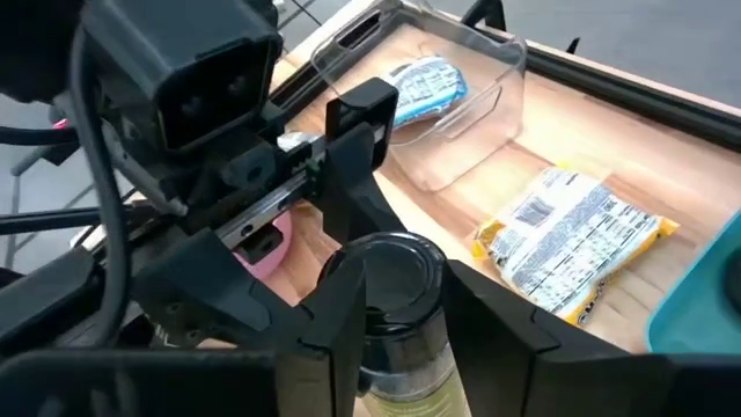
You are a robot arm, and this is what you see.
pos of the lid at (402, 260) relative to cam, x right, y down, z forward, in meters (0.010, 0.016, 0.123)
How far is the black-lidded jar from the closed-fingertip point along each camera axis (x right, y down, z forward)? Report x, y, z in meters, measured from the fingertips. (0.002, 0.036, 0.011)
